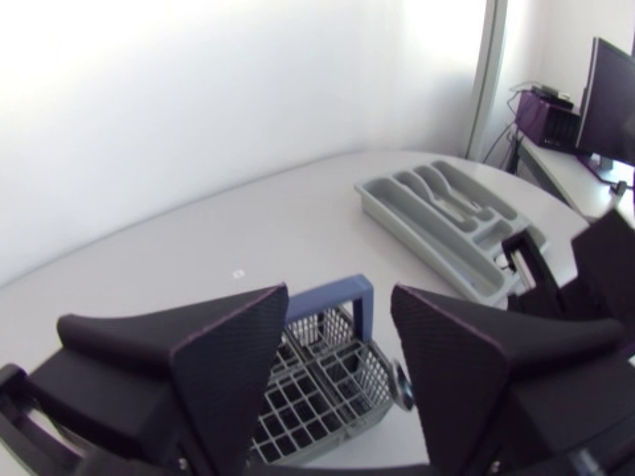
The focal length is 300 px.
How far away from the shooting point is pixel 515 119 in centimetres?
109.4

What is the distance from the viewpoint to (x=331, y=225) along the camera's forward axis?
0.600m

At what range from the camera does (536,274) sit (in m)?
0.143

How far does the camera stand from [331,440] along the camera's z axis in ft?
0.682

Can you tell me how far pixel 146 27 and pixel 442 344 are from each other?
63.9cm

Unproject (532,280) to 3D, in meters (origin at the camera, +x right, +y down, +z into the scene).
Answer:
(0.127, 0.028, 0.145)

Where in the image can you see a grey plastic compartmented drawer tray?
(392, 202)

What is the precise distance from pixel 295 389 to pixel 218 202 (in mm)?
515

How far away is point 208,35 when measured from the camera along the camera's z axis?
47.2 cm

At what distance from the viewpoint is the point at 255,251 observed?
21.39 inches

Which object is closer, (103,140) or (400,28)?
(103,140)

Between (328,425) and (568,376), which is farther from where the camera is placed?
(328,425)

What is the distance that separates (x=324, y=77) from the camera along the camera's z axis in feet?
2.236

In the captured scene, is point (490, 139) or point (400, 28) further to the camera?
point (490, 139)

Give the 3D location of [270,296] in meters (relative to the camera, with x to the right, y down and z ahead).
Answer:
(-0.014, 0.018, 0.089)

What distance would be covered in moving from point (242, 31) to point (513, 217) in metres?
0.713

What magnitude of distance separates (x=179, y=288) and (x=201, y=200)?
0.889 ft

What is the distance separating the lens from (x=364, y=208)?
24.62 inches
